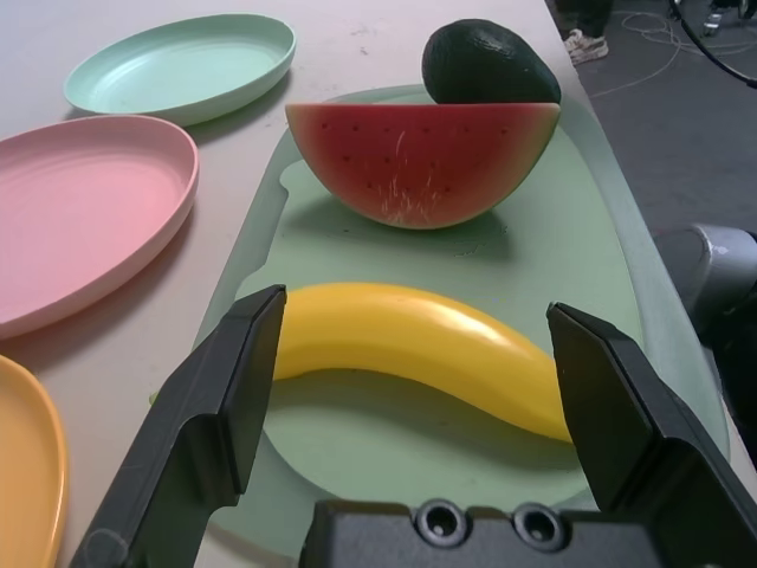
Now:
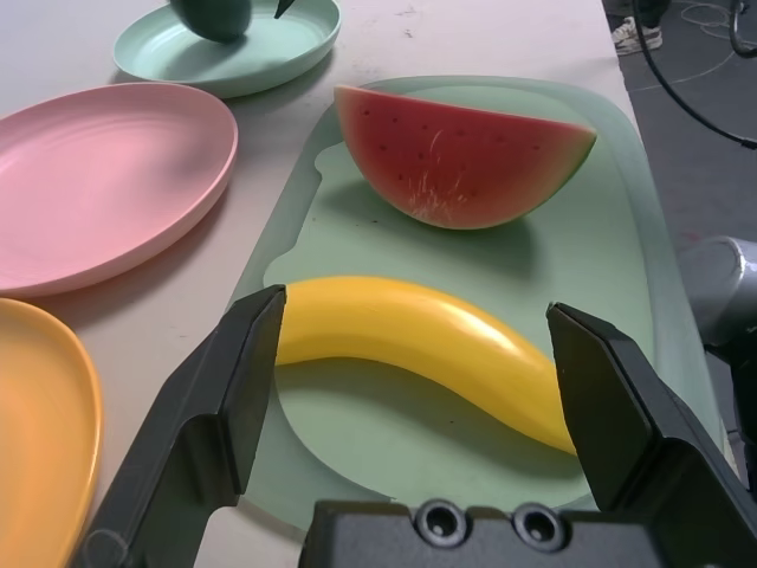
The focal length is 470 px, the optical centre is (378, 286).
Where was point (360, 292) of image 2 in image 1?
[336, 299]
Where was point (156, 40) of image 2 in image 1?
[111, 76]
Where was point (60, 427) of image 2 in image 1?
[22, 478]
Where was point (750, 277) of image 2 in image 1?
[719, 260]
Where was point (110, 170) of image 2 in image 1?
[68, 206]
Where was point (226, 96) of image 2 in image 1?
[186, 123]
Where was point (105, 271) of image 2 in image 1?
[66, 307]
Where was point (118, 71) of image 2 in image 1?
[72, 108]
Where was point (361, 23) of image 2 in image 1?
[316, 44]
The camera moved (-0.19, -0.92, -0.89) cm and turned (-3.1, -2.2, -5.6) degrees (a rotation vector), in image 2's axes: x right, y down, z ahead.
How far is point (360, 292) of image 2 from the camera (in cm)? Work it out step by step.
Match in image 1: (336, 299)
Lens distortion: small
Without the rotation = (336, 299) rotated by (3.1, 2.2, 5.6) degrees = (354, 270)
Parallax in y = 270 − 292 = -22 px
Pixels from centre = 270 − 286 = -16 px
Depth = (focal length × move down − pixels from centre × move ahead) / parallax = (470 × (-0.92) − (-16) × (-0.89)) / (-22) = (-432.4 − 14.24) / (-22) = -446.64 / (-22) = 20.3 cm
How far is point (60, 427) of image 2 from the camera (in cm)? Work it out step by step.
Match in image 1: (22, 478)
Lens distortion: small
Without the rotation = (22, 478) rotated by (3.1, 2.2, 5.6) degrees = (41, 411)
Parallax in x = 41 − 60 = -19 px
Pixels from centre = 41 − 378 = -337 px
Depth = (focal length × move right − pixels from centre × move ahead) / parallax = (470 × (-0.19) − (-337) × (-0.89)) / (-19) = (-89.3 − 299.93) / (-19) = -389.23 / (-19) = 20.5 cm
